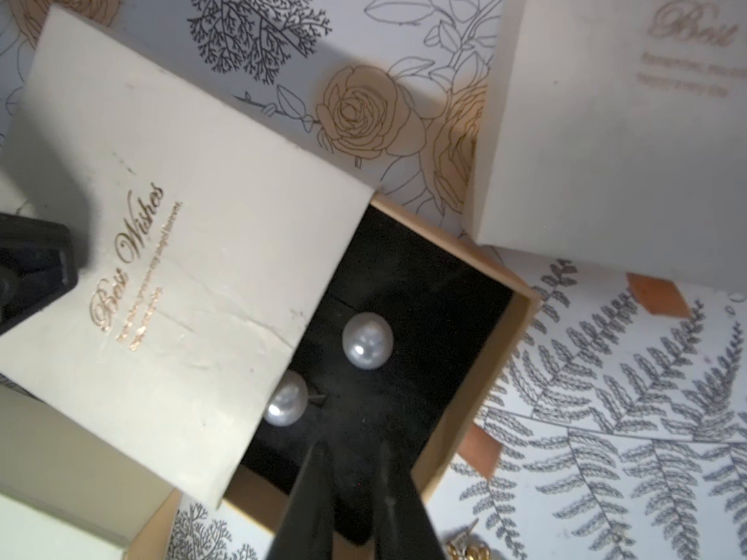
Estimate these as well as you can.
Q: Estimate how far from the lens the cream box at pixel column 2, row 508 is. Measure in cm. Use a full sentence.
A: In this image, the depth of the cream box at pixel column 2, row 508 is roughly 12.6 cm.
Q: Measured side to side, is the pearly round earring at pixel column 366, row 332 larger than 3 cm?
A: Nope
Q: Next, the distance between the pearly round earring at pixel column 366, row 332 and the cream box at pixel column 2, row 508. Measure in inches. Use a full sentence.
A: From the pearly round earring at pixel column 366, row 332 to the cream box at pixel column 2, row 508 it is 4.6 in.
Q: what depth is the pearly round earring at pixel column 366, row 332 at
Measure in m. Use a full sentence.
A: Relative to the camera, the pearly round earring at pixel column 366, row 332 sits at a depth of 0.118 m.
